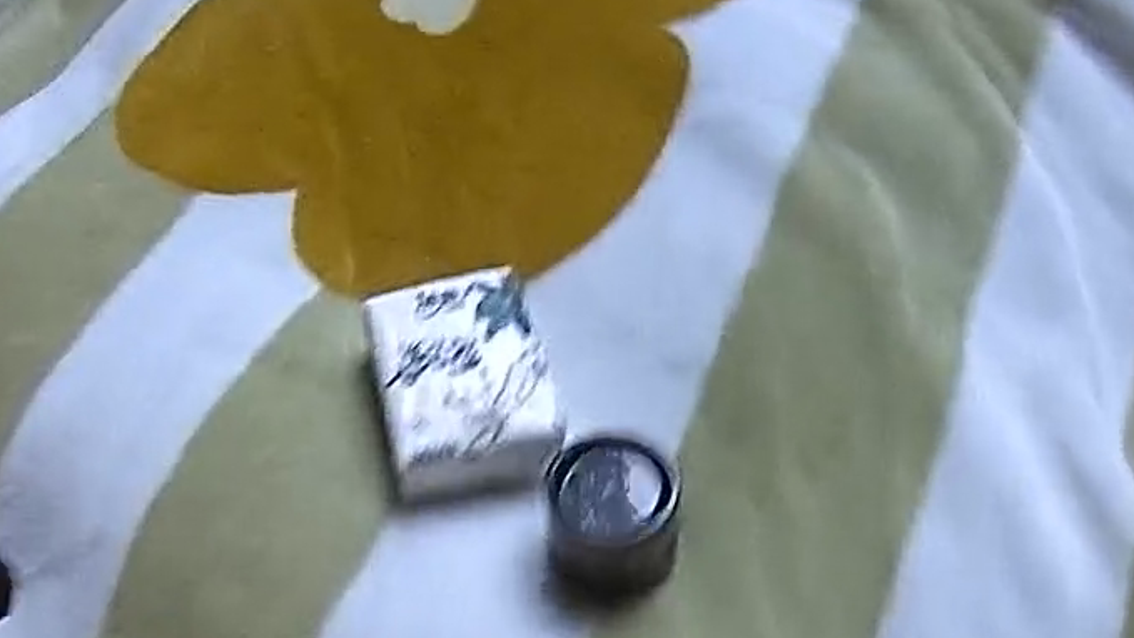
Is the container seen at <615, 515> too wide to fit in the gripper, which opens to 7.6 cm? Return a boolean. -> false
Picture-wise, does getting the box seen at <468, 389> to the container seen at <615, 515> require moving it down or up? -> down
